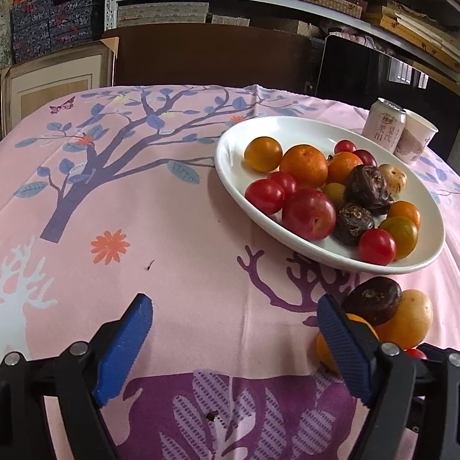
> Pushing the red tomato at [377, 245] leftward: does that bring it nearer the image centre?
yes
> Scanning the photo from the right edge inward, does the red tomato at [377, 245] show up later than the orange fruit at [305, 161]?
no
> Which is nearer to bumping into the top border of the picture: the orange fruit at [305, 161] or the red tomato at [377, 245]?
the orange fruit
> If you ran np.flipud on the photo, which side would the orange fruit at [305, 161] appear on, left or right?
right
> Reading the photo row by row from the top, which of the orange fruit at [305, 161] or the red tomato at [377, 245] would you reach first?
the orange fruit
